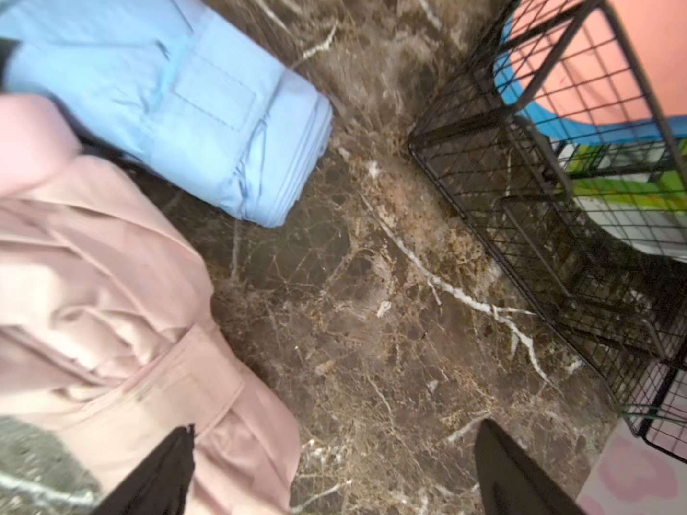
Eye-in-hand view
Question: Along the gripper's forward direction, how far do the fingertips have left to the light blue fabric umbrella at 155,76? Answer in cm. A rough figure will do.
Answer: 6 centimetres forward.

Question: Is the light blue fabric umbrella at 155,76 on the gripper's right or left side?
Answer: Left for the light blue fabric umbrella at 155,76.

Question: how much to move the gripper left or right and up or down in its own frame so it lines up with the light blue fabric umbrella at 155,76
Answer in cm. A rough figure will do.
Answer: You'd move 6 centimetres left and 9 centimetres up.

